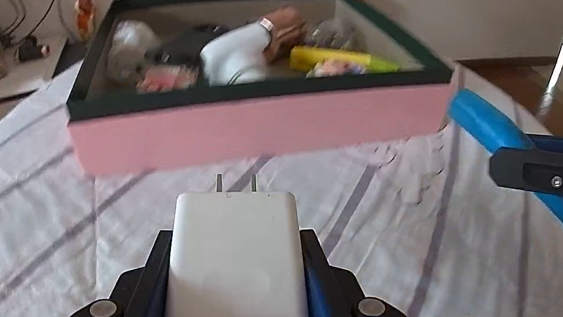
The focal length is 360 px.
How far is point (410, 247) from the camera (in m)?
0.184
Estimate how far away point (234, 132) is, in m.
0.233
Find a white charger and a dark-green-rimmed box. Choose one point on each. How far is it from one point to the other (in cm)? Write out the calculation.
White charger: pixel (236, 283), depth ~ 9.3 cm
Dark-green-rimmed box: pixel (120, 130), depth ~ 21.8 cm
Difference in the image plane ~ 8.6 cm
Depth difference = 21.8 - 9.3 = 12.5 cm
Distance = sqrt(difference in the image plane**2 + depth difference**2) = sqrt(8.6**2 + 12.5**2) = 15.2 cm
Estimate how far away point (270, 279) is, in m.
0.094
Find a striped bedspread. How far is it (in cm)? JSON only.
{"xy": [32, 238], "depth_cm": 19.1}
